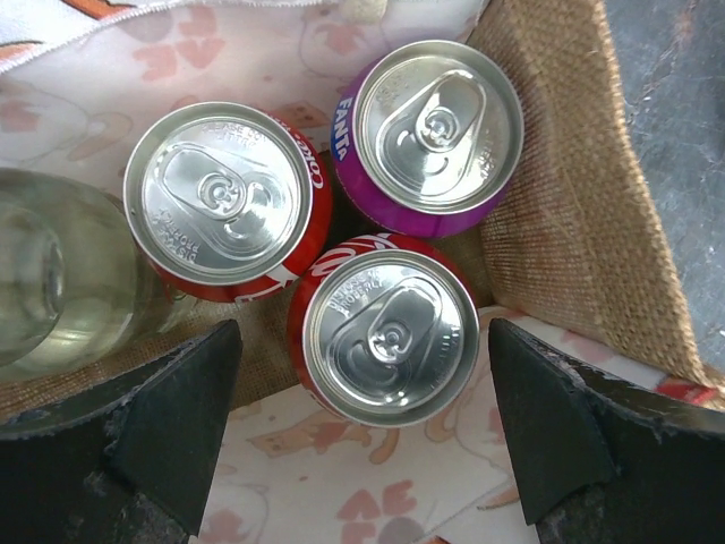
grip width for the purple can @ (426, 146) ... 5.8 cm.
